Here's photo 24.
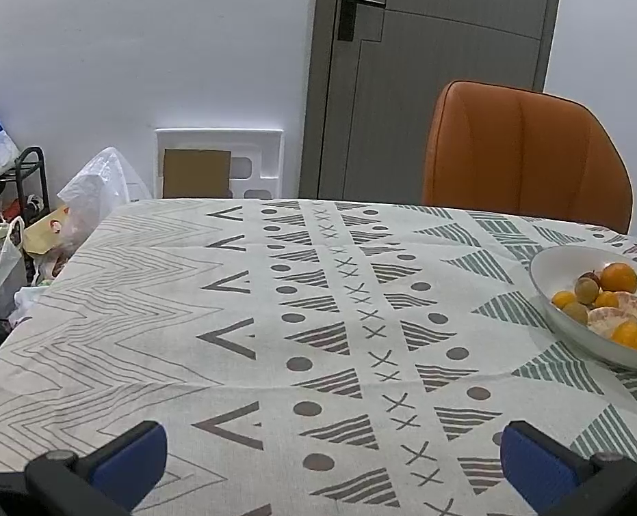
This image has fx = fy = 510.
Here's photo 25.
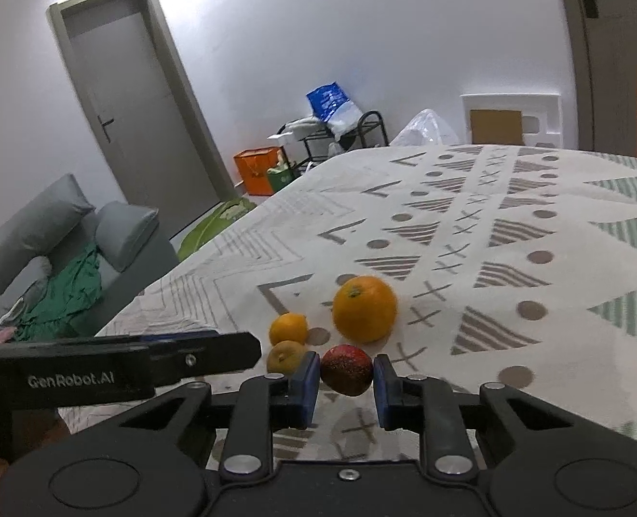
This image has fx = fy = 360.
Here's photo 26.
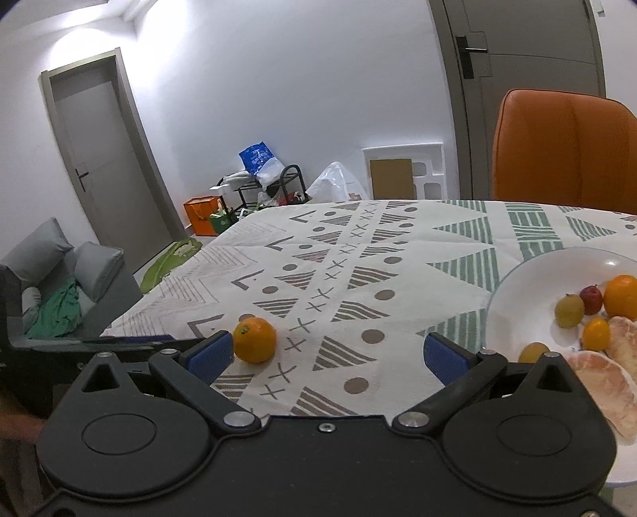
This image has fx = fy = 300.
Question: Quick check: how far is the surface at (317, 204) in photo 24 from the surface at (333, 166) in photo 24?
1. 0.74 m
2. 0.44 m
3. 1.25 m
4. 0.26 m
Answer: 3.

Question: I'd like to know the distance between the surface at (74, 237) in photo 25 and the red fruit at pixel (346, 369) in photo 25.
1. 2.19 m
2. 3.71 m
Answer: 1.

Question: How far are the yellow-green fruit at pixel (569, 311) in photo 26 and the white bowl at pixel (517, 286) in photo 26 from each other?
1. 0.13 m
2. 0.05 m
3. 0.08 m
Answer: 2.

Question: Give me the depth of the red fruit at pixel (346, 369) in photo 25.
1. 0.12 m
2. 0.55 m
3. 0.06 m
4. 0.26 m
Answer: 1.

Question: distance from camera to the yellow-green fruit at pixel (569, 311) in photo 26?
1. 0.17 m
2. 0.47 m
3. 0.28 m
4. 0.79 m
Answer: 1.

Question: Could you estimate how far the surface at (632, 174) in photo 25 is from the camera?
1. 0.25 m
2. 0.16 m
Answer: 1.

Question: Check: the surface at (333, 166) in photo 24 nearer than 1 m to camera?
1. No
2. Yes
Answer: 1.

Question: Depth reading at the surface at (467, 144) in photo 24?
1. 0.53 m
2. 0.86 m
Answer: 2.

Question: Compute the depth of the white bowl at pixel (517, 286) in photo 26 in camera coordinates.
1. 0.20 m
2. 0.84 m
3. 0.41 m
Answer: 1.

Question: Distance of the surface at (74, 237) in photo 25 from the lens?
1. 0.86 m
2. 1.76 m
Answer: 2.

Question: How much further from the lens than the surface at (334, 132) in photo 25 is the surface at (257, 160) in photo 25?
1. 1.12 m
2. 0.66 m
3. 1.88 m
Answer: 2.

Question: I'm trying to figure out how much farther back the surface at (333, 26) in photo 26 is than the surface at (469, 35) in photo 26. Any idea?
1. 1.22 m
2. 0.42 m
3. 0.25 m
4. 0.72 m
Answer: 3.

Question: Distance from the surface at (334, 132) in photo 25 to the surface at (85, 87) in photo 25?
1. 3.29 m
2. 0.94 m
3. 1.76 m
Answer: 3.

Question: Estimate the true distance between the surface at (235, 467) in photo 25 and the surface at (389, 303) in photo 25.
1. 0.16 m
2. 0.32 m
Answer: 1.

